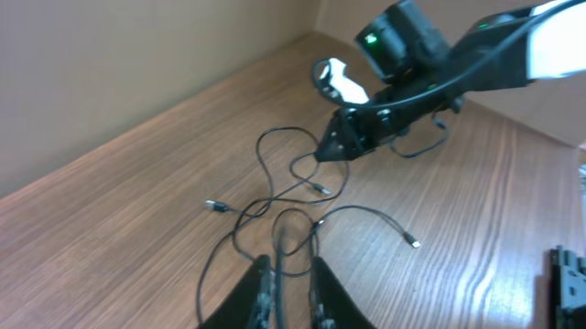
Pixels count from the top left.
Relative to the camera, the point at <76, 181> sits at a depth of 18.2 in.
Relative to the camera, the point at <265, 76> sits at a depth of 29.1 in.
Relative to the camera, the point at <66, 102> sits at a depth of 17.5 in.
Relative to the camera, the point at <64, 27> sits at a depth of 15.4 in.
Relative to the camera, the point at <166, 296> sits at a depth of 14.6 in.
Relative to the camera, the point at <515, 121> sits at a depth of 30.8 in.
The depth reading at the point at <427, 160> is 24.5 in.
